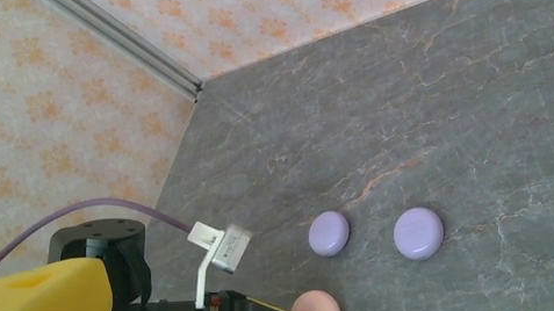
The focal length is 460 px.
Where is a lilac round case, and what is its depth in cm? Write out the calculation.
Pixel: (418, 228)
Edge pixels: (418, 207), (418, 259)
Apparent span = 259 - 207 = 52 px
Actual span: about 4.8 cm
Distance from the camera = focal length * actual span / apparent span = 460 * 4.8 / 52 = 42.5 cm
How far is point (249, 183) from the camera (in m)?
0.659
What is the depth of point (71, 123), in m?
0.792
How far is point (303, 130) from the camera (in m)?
0.644
